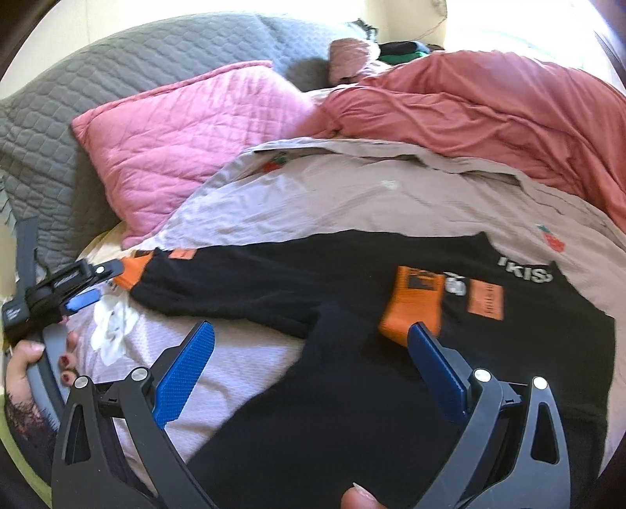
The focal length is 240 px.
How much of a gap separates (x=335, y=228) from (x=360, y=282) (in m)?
0.11

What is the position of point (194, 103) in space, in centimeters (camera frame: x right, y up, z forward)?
(-30.3, 40.1, 47.7)

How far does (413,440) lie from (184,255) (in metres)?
0.36

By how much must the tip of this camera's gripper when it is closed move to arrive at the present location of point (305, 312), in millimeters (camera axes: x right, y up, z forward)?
(-6, -15, 94)

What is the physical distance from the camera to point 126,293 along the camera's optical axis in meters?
0.27

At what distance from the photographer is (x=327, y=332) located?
20.0 cm

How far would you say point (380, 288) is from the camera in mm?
239

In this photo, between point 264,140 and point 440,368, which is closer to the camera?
point 440,368

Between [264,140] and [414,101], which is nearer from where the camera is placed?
[414,101]

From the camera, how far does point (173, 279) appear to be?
27.7cm

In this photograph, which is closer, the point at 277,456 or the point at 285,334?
the point at 277,456

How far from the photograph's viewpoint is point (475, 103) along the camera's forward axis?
368 mm

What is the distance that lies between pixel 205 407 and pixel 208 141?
21.70 inches

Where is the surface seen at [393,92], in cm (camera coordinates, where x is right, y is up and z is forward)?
(21.2, 42.2, 48.5)

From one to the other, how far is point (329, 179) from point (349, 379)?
1.154 feet

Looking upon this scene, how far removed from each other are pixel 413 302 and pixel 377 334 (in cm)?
4.8

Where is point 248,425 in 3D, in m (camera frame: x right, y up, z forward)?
(-0.047, -0.127, 0.145)

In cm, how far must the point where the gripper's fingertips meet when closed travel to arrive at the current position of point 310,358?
6.9

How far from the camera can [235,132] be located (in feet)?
1.76

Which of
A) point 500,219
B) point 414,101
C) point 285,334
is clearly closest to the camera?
point 285,334

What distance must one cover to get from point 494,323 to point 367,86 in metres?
0.63

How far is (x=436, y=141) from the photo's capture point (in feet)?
1.35

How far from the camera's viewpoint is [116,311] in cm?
25.5

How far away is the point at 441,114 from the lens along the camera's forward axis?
403 millimetres

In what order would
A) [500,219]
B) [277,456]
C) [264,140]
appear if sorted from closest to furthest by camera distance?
[277,456] < [500,219] < [264,140]

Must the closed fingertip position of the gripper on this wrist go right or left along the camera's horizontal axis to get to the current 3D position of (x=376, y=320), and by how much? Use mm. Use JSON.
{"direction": "right", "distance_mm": 60}

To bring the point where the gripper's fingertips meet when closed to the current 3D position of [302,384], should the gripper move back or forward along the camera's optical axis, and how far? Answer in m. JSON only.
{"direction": "forward", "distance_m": 0.042}
